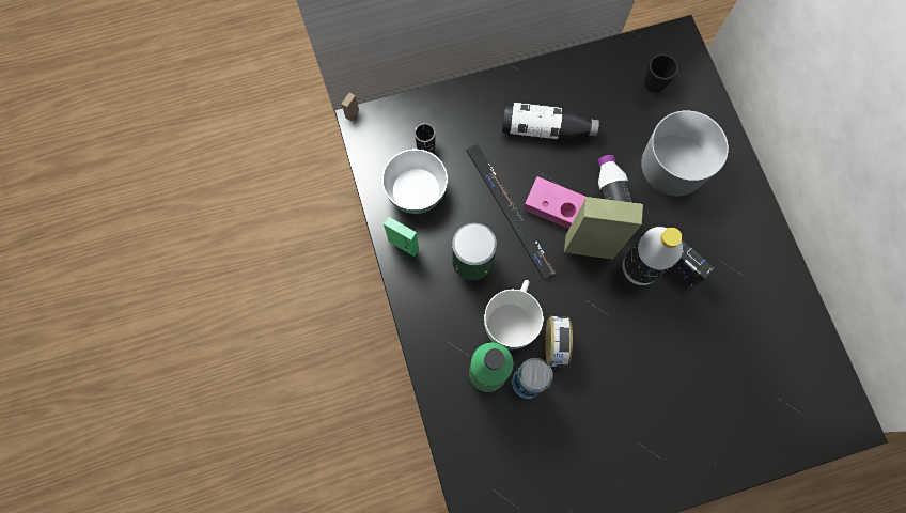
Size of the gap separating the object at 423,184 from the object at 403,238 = 1.4 in
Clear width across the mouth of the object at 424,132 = 1.3 in
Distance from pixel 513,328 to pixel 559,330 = 4.1 in
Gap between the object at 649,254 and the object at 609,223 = 0.7 in
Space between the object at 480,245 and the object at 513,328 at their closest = 2.0 in
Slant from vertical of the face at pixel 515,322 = 90°
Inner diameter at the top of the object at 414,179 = 4.5 in
